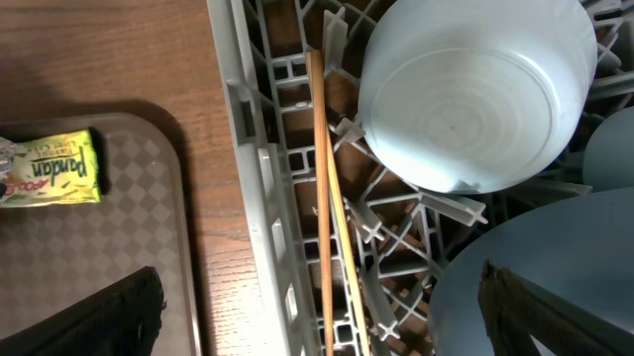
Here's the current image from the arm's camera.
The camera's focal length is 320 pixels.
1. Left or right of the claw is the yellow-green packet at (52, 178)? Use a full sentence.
To grasp the yellow-green packet at (52, 178), the jaws have to slide left.
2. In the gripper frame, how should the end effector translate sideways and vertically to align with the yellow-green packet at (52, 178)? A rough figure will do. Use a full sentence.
It's 20 centimeters left and 3 centimeters down in the gripper's frame.
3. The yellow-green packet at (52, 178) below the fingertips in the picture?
No.
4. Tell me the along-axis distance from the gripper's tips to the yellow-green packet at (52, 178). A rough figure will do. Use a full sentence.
The fingertips would draw level with the yellow-green packet at (52, 178) after a forward move of 15 centimeters.
